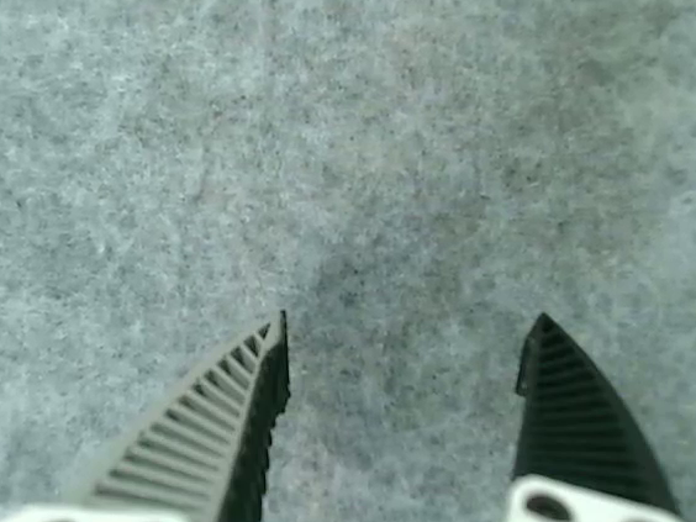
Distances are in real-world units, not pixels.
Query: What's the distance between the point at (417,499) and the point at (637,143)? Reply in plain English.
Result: My estimate is 9.5cm.
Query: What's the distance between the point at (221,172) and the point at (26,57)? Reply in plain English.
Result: My estimate is 5.0cm.
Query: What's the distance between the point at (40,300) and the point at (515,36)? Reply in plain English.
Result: My estimate is 12.2cm.
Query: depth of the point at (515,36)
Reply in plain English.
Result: Estimated at 12.1cm.
